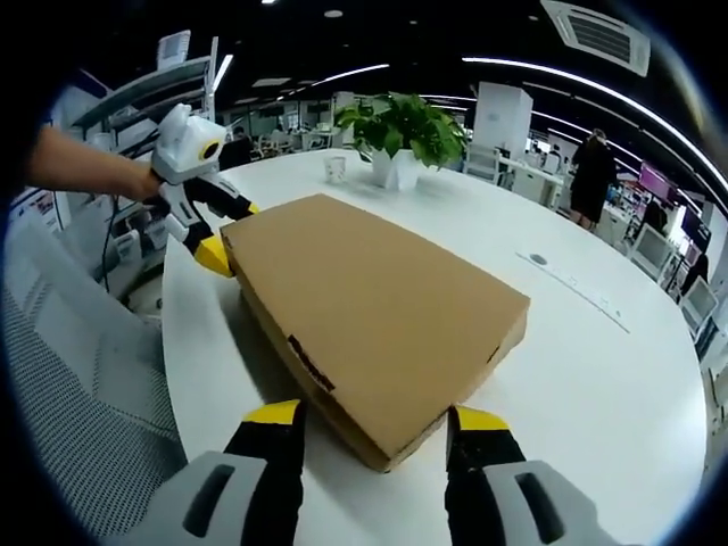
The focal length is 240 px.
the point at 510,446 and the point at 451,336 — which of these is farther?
the point at 451,336

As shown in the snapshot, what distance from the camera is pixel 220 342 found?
0.740ft

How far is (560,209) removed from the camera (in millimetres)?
2136

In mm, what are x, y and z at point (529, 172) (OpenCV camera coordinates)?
(1916, -1482, 2219)

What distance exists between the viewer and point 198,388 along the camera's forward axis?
0.180 meters

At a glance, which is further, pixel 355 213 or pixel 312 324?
pixel 355 213

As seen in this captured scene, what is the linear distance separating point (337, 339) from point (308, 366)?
0.067 feet

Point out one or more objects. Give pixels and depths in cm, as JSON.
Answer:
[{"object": "small white cup", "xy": [334, 168], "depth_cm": 67.7}, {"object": "leafy green plant", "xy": [398, 127], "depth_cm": 50.1}]

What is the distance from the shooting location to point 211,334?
23.3 cm

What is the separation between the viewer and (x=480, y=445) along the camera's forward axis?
0.219 ft

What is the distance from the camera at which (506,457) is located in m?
0.057

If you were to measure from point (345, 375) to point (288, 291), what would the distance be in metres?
0.079

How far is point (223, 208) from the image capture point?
0.252 m

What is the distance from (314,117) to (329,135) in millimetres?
1665

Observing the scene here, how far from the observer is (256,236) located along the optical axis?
0.218 metres

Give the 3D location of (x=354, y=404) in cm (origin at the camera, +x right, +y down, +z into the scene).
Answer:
(-0.8, 4.6, 9.2)

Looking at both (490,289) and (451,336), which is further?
(490,289)

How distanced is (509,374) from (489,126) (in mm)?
5759
